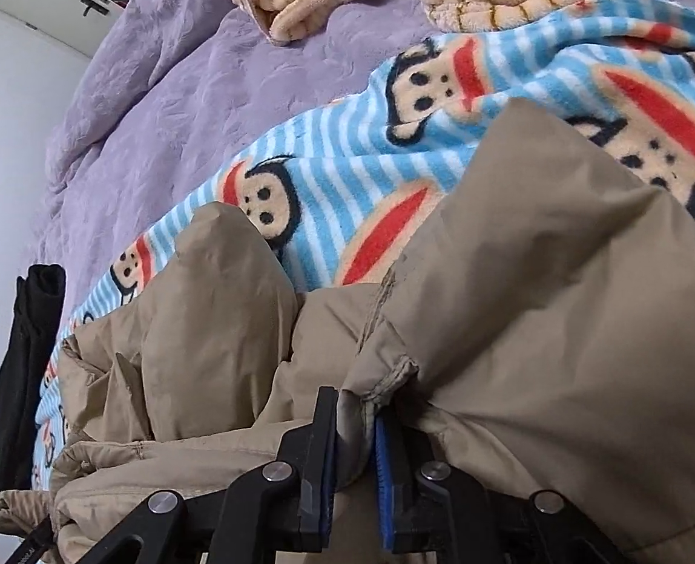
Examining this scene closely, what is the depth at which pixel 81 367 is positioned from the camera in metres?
0.22

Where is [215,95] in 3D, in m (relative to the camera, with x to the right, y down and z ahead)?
(-0.143, -0.204, 0.351)

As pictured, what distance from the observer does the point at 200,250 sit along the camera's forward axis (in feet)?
0.51

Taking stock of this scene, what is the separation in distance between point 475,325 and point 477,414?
26 millimetres

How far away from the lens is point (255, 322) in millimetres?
156

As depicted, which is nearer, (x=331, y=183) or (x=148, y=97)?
(x=331, y=183)

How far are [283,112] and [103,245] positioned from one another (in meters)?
0.30

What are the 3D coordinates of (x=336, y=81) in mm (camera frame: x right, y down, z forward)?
(-9, -156, 260)

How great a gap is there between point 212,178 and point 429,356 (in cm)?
21.8

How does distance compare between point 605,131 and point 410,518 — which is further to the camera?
point 605,131

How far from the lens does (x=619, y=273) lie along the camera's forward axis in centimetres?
8.9

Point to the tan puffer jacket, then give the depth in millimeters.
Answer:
(574, 330), 95 millimeters

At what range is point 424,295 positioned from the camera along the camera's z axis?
112 millimetres

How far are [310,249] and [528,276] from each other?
13.1 centimetres

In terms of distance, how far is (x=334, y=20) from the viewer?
27.3 cm

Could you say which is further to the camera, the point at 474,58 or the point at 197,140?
the point at 197,140

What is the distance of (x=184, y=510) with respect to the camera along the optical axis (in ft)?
0.20

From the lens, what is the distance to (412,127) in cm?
17.4
